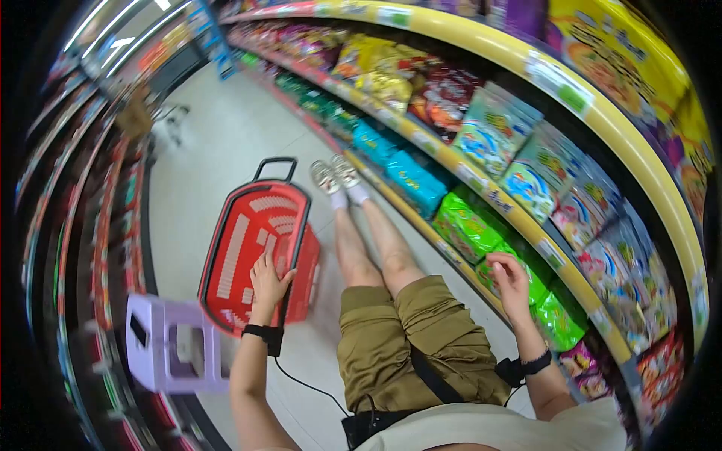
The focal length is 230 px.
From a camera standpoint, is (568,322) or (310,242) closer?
(568,322)

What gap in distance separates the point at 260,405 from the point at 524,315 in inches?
17.98

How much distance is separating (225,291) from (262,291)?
312 millimetres

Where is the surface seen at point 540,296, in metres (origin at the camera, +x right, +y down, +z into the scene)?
(0.453, 0.190, 0.470)

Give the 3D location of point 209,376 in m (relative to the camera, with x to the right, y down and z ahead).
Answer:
(-0.621, 0.589, 0.592)

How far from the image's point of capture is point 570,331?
39.0 cm

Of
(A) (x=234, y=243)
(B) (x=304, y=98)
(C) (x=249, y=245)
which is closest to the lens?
(A) (x=234, y=243)

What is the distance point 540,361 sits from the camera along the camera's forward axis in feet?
0.862

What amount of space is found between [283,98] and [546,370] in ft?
4.818

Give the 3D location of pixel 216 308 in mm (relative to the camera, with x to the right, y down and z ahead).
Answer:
(-469, 256, 565)

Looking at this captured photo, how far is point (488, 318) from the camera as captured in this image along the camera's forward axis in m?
0.720

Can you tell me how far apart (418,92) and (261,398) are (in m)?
0.717

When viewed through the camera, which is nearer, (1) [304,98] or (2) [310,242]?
(2) [310,242]

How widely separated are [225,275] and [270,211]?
0.289 metres

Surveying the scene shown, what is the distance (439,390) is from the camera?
1.102ft

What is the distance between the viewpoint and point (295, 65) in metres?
0.730

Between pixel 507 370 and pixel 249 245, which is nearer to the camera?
pixel 507 370

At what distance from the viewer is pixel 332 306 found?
89.0cm

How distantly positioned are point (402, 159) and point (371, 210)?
0.754 feet

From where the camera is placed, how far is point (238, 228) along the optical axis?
2.281 feet

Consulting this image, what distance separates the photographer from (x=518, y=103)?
1.113ft

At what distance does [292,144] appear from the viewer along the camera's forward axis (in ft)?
3.781

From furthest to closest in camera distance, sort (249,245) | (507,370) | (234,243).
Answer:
1. (249,245)
2. (234,243)
3. (507,370)
